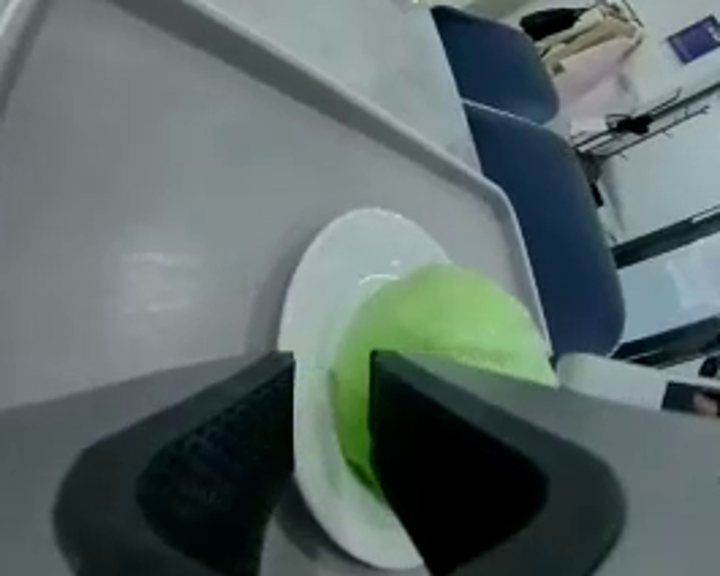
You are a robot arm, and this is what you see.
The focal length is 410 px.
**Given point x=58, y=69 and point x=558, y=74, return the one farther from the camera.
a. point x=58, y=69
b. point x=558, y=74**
b. point x=558, y=74

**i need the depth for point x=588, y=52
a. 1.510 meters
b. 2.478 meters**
b. 2.478 meters

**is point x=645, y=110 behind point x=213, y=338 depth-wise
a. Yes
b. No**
a. Yes

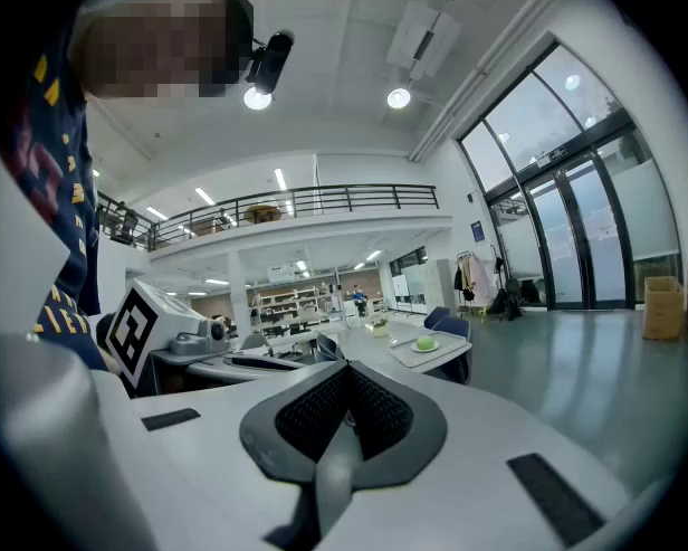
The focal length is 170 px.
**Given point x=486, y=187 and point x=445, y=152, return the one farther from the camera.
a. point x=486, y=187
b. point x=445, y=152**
b. point x=445, y=152

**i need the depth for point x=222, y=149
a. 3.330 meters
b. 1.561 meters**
a. 3.330 meters

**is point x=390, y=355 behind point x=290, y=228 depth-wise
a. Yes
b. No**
b. No

